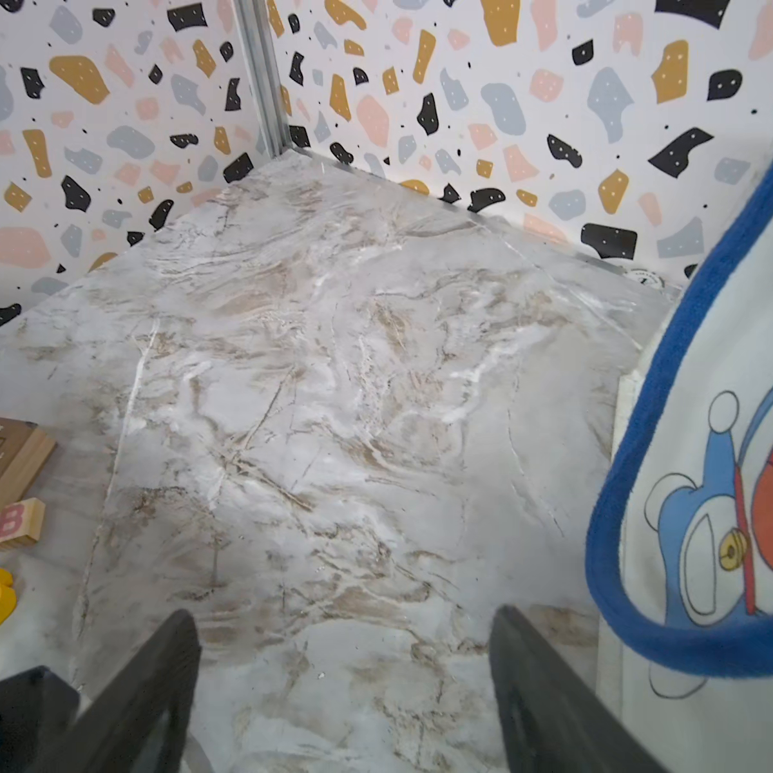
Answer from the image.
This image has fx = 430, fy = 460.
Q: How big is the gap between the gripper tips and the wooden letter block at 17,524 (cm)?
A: 35.1
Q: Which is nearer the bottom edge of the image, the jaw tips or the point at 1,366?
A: the jaw tips
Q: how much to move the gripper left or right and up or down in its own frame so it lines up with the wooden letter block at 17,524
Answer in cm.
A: left 25.5, down 15.1
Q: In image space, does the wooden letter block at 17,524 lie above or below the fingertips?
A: above
